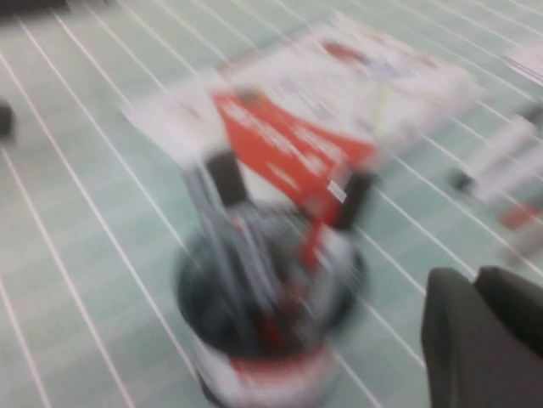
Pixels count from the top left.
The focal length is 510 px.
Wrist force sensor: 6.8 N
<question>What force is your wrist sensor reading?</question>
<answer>6.8 N</answer>
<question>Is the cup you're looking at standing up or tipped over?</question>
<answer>Standing upright</answer>
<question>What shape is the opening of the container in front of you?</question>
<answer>The opening of the container is round.</answer>
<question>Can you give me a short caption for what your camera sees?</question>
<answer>A blurry view of a dark-rimmed cup of pen-like items on a pale green surface with white lines.</answer>
<question>Compared to point (497, 280), how much farther from the lens is point (475, 239) (cm)? Leave out the unit.</question>
<answer>28.0</answer>
<question>Which is farther out, point (500, 178) or the holder at pixel (264, 341)?</question>
<answer>point (500, 178)</answer>
